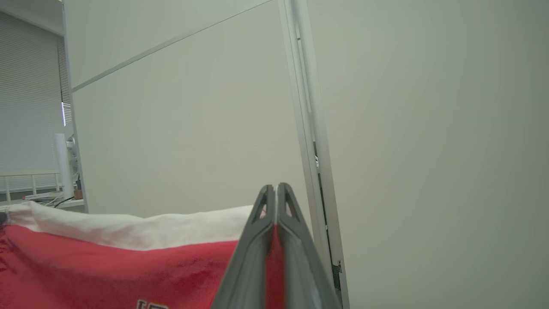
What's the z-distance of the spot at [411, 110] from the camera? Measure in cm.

49.0 centimeters

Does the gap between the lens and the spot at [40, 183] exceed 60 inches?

Yes

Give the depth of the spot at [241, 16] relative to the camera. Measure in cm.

62.9 centimeters

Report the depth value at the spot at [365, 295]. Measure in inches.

21.6 inches

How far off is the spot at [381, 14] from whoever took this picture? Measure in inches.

19.7 inches

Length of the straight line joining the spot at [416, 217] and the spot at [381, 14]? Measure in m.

0.495 meters

